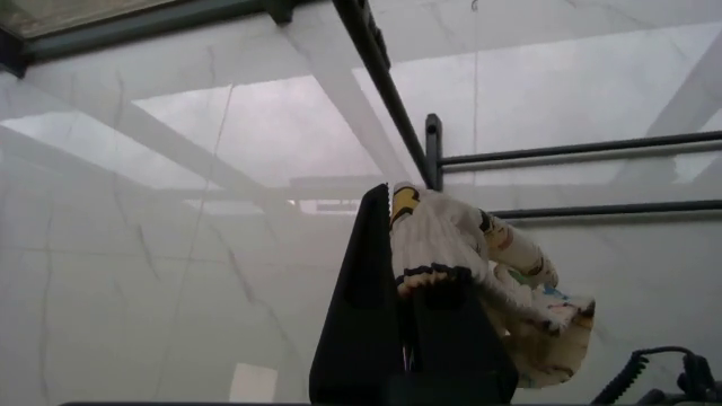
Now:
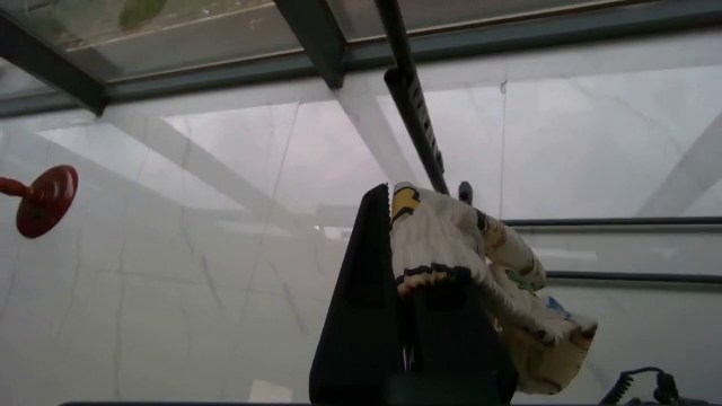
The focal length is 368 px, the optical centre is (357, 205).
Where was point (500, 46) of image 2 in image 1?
out of view
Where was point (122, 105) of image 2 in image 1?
[46, 64]
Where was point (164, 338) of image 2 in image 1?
[93, 322]
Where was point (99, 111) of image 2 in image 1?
[21, 72]
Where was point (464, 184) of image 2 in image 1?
[431, 117]
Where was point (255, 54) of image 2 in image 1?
out of view
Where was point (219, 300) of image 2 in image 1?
[155, 273]
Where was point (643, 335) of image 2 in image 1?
[648, 276]
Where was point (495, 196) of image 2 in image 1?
[468, 127]
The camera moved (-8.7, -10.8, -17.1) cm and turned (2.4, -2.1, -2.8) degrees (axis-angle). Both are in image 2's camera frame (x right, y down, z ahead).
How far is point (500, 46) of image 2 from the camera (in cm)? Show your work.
Same point in image 1: out of view, so can't triangulate
Depth by eye ≈ 119.2 cm
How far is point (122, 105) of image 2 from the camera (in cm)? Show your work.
Same point in image 1: (46, 64)
Lens distortion: small
Corrected for the turn = (46, 64) rotated by (-2.4, 2.1, 2.8) degrees = (79, 71)
Parallax in x = 79 - 122 = -43 px
Pixels from centre = 79 - 357 = -278 px
Depth = (focal length · move right - pixels from centre · move ahead) / parallax = (368 · (-8.7) - (-278) · (-17.1)) / (-43) = (-3201.6 - 4753.8) / (-43) = -7955.4 / (-43) = 185.0 cm
